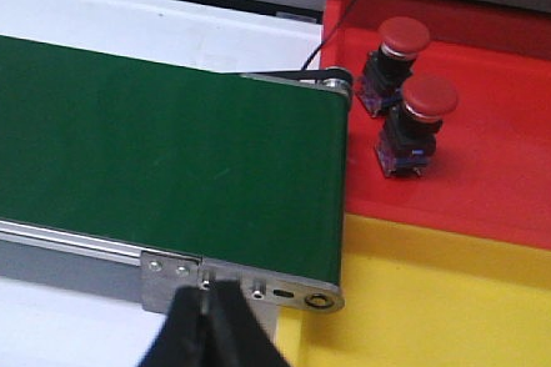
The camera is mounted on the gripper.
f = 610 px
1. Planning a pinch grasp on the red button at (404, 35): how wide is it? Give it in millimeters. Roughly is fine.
I'd say 34 millimetres.
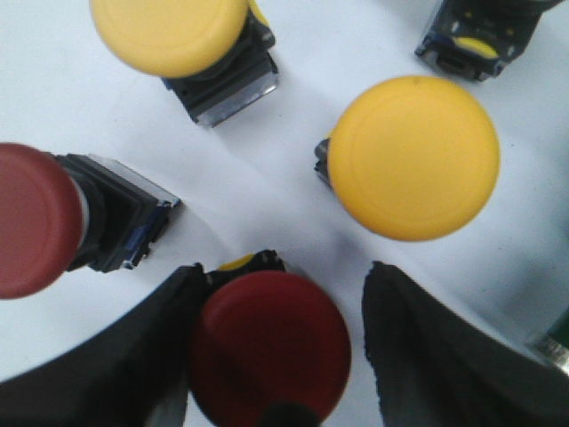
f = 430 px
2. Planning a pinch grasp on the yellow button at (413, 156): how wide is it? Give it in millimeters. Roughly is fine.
I'd say 38 millimetres.
